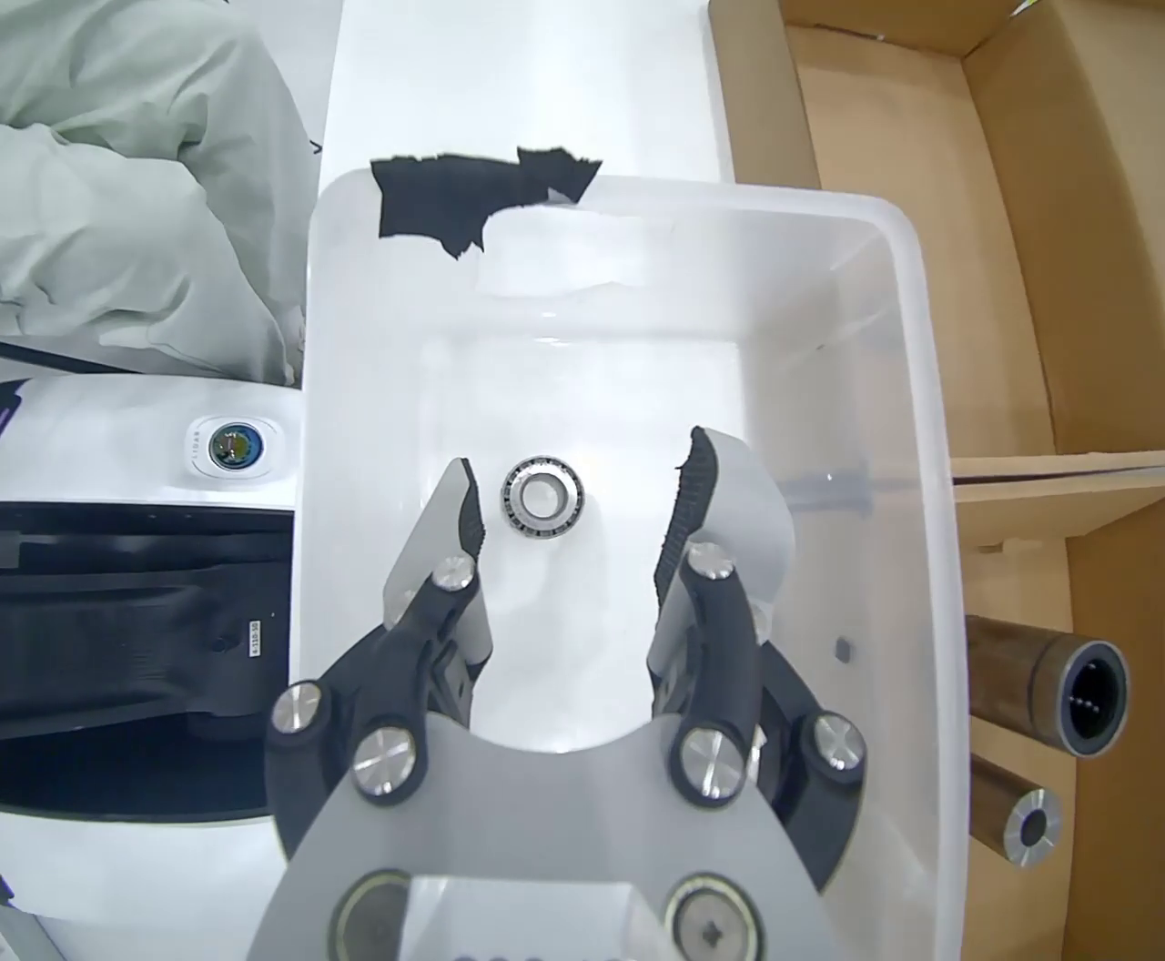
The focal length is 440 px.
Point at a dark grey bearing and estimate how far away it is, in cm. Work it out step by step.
Pixel: (543, 495)
Opposite edges: (501, 497), (583, 497)
Span in pixels = 583 - 501 = 82 px
Real span ~ 3.8 cm
Distance from the camera = focal length * real span / span in pixels = 440 * 3.8 / 82 = 20.4 cm
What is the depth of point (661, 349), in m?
0.229
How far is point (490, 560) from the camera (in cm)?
20.8
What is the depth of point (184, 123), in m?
0.390
